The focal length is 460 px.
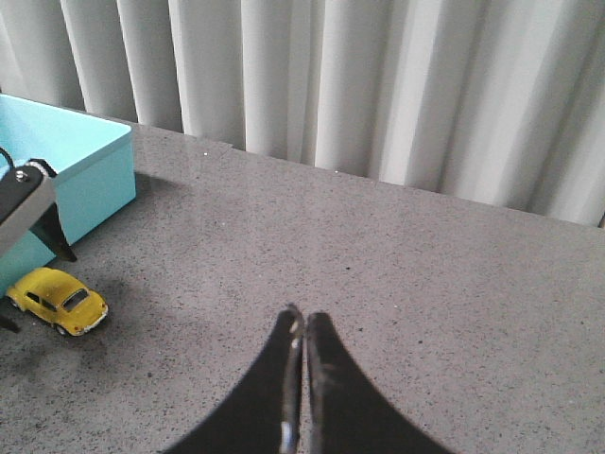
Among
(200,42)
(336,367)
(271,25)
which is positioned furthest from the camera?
(200,42)

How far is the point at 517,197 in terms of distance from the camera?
66.7 cm

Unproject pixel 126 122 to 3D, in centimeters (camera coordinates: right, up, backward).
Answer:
(-32.2, 16.9, -83.4)

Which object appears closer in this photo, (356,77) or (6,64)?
(356,77)

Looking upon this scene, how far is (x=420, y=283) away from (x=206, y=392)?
26.2cm

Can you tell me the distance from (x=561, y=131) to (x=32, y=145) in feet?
2.412

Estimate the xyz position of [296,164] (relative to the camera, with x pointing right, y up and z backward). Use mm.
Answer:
(-16, 85, -742)

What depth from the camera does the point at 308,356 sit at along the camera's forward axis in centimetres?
9.3

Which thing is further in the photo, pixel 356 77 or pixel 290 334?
pixel 356 77

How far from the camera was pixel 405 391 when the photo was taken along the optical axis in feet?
1.379

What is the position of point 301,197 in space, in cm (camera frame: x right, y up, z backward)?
(-0.7, 2.9, -66.4)

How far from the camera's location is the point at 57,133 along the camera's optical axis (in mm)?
638

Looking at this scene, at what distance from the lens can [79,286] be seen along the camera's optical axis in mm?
462

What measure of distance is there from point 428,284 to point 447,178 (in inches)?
9.29

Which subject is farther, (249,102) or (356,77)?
(249,102)

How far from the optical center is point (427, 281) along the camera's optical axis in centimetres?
53.4

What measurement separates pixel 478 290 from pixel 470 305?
0.094 ft

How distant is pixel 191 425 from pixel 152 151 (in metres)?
0.485

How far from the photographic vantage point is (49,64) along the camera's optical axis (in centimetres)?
83.3

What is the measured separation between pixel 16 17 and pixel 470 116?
759 millimetres

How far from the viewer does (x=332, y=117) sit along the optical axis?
2.242 ft

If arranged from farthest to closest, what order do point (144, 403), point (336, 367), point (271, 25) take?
point (271, 25) > point (144, 403) > point (336, 367)

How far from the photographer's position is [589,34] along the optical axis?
0.537 meters
